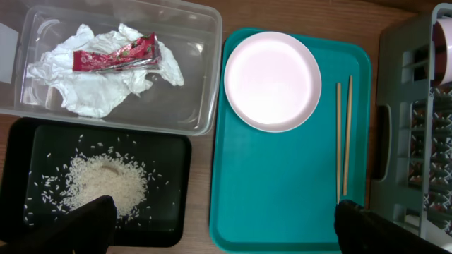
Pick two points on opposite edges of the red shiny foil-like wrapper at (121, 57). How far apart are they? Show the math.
Real size ≈ 13.3 cm
Edges: (72, 69), (158, 49)
Apparent size = √((158 - 72)² + (69 - 49)²) = 88 px
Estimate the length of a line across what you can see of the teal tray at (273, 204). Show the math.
Real size ≈ 30.5 cm
Edges: (215, 140), (367, 149)
Apparent size = √((367 - 215)² + (149 - 140)²) = 152 px
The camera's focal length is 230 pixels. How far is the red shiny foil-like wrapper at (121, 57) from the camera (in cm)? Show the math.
Distance from the camera = focal length · real size / apparent size = 230 · 13.3 / 88 = 34.8 cm
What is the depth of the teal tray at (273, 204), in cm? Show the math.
Distance from the camera = focal length · real size / apparent size = 230 · 30.5 / 152 = 46.2 cm
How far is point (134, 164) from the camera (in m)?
0.398
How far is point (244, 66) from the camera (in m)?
0.434
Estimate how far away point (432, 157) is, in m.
0.476
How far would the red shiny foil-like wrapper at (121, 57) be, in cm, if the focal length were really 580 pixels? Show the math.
Distance from the camera = focal length · real size / apparent size = 580 · 13.3 / 88 = 87.7 cm
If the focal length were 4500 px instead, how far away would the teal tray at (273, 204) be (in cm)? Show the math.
Distance from the camera = focal length · real size / apparent size = 4500 · 30.5 / 152 = 903.0 cm
